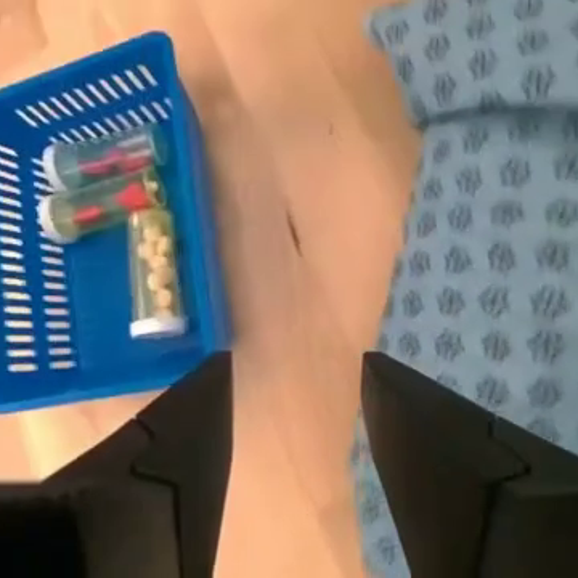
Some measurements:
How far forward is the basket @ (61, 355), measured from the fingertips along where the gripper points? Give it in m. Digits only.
0.144

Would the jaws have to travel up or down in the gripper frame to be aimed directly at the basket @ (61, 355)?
down

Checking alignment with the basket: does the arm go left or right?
left

